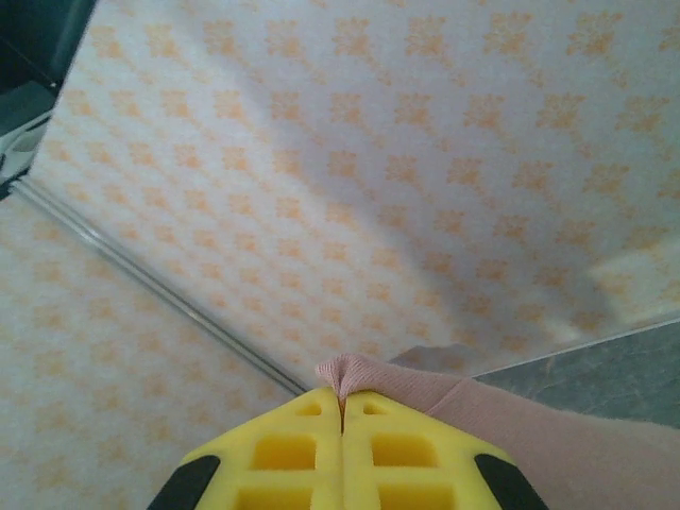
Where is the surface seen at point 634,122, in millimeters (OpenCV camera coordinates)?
(362, -161, 512)

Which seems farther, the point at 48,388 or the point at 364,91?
the point at 48,388

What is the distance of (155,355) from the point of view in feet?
2.99

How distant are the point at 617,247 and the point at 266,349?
79.9 cm

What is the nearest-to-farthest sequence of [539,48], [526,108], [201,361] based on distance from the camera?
1. [539,48]
2. [526,108]
3. [201,361]

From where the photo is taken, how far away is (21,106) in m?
3.90

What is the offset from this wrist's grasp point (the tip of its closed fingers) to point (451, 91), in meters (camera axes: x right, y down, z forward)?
(0.140, -0.245, 0.450)

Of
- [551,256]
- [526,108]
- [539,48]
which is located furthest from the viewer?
[551,256]

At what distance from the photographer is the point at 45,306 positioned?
0.80 m

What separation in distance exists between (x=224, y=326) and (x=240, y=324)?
45 mm

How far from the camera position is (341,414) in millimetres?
78

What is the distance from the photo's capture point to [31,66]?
378.1cm

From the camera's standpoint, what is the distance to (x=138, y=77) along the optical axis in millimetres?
645

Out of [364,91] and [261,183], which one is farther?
[261,183]

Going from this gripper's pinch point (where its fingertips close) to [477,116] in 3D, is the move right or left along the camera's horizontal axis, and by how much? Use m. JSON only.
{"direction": "right", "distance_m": 0.179}

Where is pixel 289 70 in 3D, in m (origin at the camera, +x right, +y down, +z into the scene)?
(-0.077, -0.254, 0.580)

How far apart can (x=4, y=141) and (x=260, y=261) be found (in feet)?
12.72

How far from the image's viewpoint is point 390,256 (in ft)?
2.48

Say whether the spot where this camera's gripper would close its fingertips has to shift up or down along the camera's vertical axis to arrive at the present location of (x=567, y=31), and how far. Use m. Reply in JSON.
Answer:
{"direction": "up", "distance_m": 0.286}

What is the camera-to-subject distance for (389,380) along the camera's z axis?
9.6cm

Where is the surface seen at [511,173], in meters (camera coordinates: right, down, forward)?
(0.240, -0.112, 0.595)

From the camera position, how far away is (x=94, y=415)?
78.5cm

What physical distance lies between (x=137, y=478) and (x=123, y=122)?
2.177 ft

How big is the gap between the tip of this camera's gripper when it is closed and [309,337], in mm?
909

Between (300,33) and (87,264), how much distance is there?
26.83 inches

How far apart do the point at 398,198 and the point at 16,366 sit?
2.415 ft

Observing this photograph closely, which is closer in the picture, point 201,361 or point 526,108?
point 526,108
